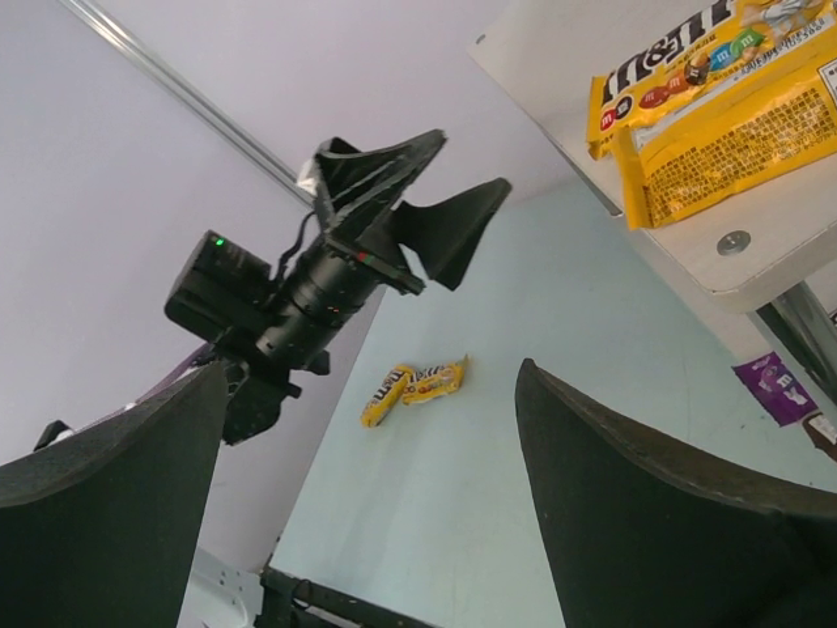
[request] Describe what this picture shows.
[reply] A tilted view past two dark gripper fingers shows a black robot arm with its own gripper, a pale blue-green surface with candy packets on it, and a white shelf holding yellow M&M's bags.
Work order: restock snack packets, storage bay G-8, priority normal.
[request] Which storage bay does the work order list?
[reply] G-8
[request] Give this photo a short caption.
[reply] Robot grippers near candy packets
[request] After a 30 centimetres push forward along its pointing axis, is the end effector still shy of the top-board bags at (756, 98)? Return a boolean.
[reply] false
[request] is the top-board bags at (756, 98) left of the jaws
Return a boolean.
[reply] false
